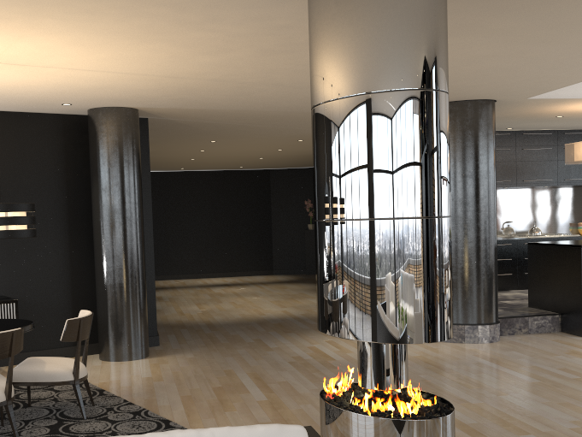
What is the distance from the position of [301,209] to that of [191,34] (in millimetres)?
14476

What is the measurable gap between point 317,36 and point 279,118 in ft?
18.5

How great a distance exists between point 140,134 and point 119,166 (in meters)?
0.98

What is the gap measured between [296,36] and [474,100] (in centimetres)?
387

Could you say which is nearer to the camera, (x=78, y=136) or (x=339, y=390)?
(x=339, y=390)

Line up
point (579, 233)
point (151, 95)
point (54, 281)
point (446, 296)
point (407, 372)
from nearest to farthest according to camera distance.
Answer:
point (446, 296)
point (407, 372)
point (151, 95)
point (54, 281)
point (579, 233)

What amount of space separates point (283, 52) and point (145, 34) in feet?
3.78

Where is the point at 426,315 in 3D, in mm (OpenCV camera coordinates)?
(634, 459, 3550)

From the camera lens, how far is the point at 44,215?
8.26 m

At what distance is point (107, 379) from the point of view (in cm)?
716

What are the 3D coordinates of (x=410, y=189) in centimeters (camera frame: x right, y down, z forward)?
(56, -13, 354)

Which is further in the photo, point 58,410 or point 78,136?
point 78,136

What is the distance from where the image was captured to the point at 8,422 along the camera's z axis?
5.59 metres

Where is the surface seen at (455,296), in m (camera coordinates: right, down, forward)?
(1.87, 0.89, 8.63)

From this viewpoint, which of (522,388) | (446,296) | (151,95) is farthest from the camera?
(151,95)

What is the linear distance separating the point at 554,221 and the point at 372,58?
10206 mm

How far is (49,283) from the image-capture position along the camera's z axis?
828 cm

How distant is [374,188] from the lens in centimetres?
360

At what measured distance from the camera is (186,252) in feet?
62.5

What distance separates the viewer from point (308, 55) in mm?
5860

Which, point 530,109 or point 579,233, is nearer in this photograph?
point 530,109

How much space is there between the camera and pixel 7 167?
8.05 metres

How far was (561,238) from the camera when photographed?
40.0 feet
